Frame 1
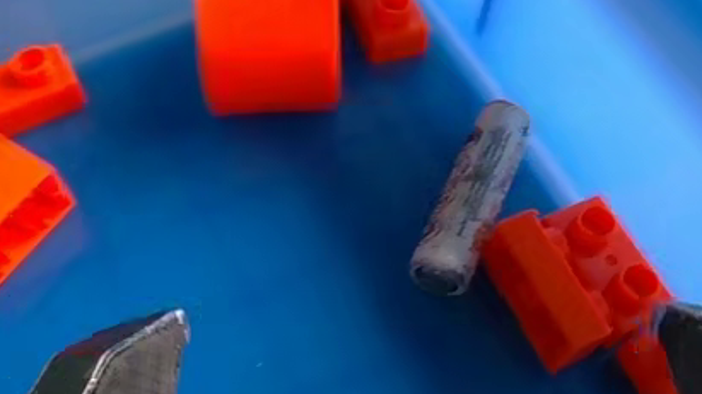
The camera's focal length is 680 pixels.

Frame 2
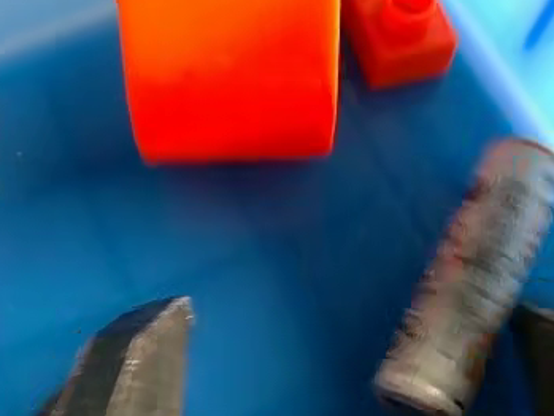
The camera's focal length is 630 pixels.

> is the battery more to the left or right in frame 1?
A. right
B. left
A
